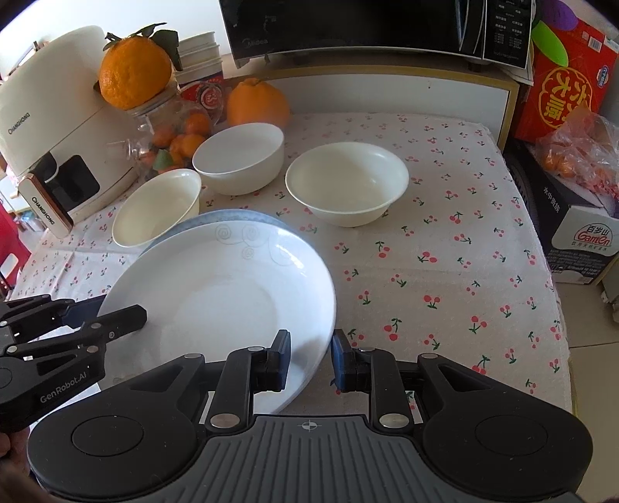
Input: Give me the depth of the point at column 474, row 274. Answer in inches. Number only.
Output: 8.9
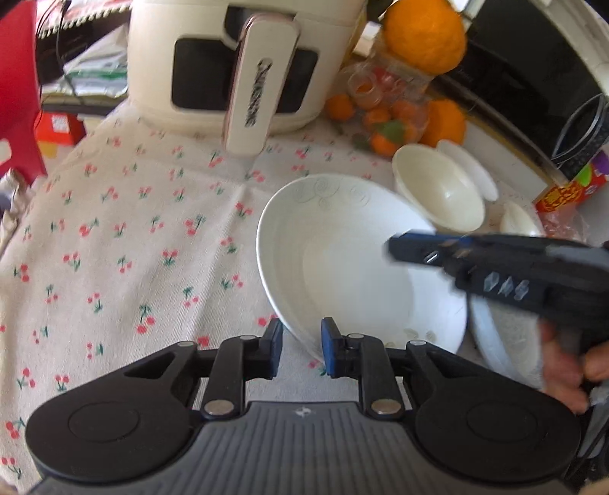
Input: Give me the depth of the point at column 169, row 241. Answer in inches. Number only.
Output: 7.3
